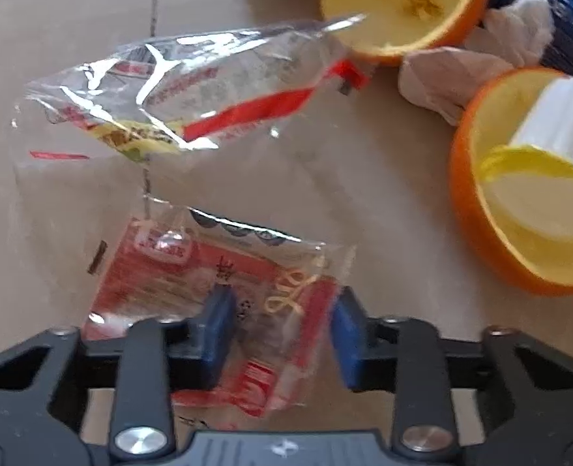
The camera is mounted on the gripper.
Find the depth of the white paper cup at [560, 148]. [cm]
roughly 11.7 centimetres
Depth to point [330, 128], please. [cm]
roughly 18.0 centimetres
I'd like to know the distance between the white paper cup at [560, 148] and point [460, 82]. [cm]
roughly 4.8 centimetres
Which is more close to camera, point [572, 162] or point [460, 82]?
point [572, 162]
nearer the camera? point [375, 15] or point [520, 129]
point [520, 129]
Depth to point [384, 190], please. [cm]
roughly 17.3 centimetres
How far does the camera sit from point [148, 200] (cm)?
roughly 17.1 centimetres
